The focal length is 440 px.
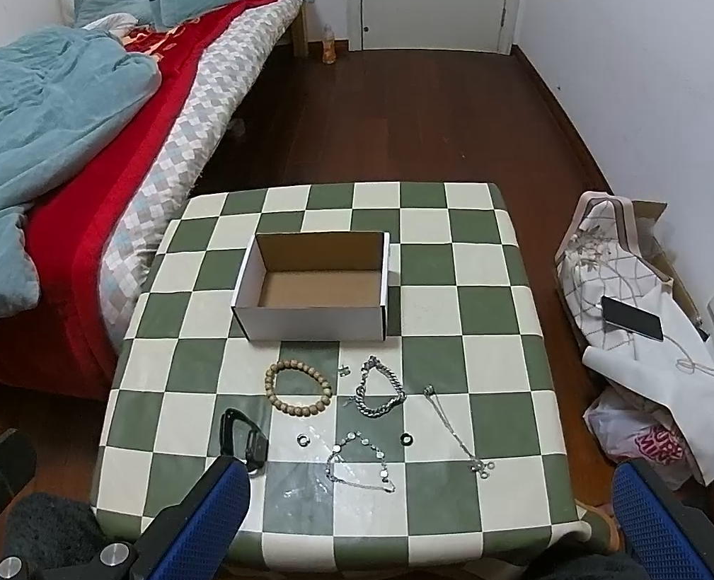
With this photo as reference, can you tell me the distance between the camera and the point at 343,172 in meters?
1.481

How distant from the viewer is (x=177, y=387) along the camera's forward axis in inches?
19.99

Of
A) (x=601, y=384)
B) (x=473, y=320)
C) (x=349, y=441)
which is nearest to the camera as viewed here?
(x=349, y=441)

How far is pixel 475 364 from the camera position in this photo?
0.496 metres

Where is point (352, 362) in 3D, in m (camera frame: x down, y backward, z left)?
(0.085, -0.512, 0.006)

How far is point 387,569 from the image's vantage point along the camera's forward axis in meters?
0.379

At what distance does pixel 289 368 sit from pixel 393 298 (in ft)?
0.532

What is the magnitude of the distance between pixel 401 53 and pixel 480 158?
44.25 inches

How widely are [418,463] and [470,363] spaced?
0.451 ft

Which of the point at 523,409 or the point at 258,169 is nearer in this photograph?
the point at 523,409

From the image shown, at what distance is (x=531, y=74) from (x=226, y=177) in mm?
1579

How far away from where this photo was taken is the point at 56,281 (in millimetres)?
606

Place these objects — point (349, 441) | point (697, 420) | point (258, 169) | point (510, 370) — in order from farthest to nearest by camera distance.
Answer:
point (258, 169), point (697, 420), point (510, 370), point (349, 441)

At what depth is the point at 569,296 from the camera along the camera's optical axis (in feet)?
2.936

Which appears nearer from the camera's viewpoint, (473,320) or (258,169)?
(473,320)

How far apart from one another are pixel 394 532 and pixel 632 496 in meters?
0.359

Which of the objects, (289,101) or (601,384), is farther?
(289,101)

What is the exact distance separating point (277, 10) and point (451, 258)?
149.1cm

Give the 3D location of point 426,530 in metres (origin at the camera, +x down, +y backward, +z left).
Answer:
(0.237, -0.381, -0.062)

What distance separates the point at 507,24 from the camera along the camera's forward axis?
2041mm

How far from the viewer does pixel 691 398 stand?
598 mm

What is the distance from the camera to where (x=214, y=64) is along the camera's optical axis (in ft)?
3.658

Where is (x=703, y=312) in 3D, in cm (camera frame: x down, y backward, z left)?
(3.3, -77.4, -79.2)
